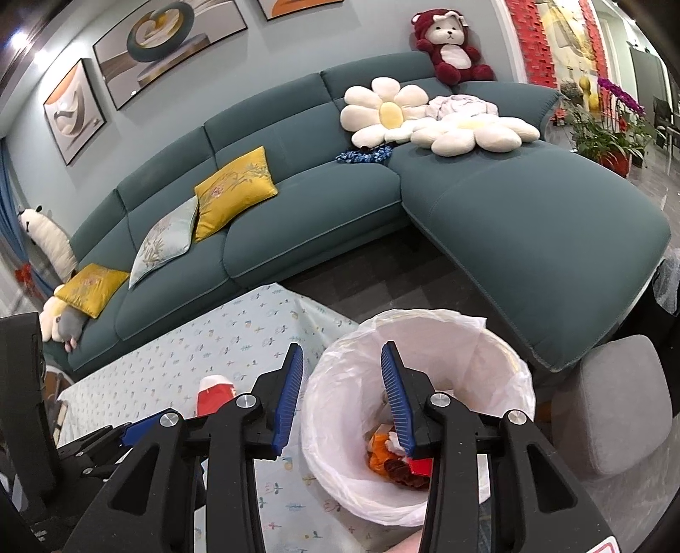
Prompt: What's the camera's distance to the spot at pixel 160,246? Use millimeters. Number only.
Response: 955

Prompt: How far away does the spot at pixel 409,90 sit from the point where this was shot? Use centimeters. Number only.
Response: 109.4

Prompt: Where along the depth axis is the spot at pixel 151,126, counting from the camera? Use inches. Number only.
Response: 42.1

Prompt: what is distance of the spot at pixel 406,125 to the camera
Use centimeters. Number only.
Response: 110.2

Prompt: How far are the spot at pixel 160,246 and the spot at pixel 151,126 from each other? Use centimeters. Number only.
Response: 87.9

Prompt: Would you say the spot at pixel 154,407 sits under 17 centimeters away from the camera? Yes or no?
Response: no

